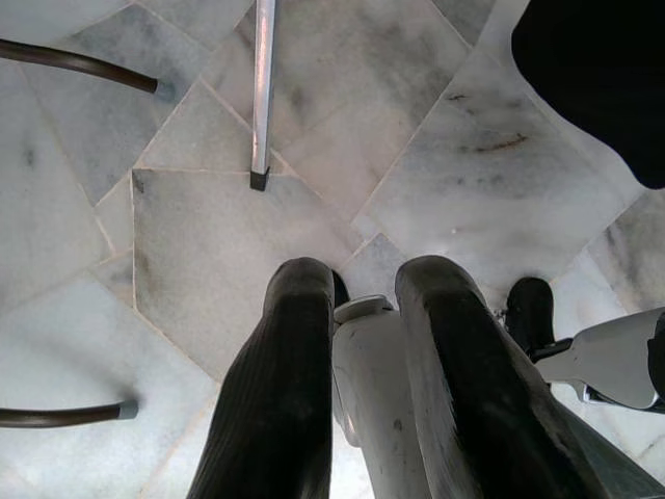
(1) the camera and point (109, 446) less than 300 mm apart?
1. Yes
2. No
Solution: 2
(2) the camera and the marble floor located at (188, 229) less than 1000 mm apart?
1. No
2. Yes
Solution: 2
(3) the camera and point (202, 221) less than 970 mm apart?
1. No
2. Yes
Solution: 2
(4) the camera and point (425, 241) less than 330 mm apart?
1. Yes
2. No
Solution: 2
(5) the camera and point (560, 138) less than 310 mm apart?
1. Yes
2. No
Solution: 2
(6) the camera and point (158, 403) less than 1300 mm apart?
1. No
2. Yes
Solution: 2
